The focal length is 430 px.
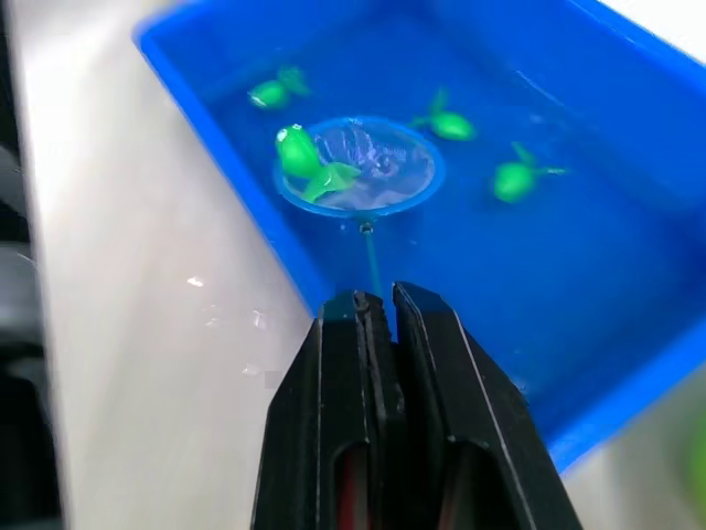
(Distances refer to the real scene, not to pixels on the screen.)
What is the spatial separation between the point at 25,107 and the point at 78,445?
29.0cm

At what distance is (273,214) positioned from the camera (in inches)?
8.00

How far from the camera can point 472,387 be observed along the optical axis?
0.203 feet

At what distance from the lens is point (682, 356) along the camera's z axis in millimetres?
131

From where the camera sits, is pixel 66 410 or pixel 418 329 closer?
pixel 418 329

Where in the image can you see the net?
(359, 166)

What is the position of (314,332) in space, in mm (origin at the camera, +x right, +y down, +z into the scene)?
(-6, 12, 72)

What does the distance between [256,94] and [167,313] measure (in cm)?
14.5

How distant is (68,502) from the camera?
0.686 feet

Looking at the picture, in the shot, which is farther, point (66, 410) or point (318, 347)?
point (66, 410)

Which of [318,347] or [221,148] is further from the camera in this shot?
[221,148]

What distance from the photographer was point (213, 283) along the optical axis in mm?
251

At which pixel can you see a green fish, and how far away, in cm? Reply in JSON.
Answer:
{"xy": [303, 160], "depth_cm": 20.1}

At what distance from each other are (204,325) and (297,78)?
163mm

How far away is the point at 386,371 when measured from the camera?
6.6 centimetres

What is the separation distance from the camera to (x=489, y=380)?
63 mm

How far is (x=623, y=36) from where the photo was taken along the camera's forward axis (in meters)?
0.184

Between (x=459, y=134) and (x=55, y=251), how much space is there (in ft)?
0.871

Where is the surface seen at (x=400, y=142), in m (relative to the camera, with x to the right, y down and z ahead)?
(0.023, -0.056, 0.207)
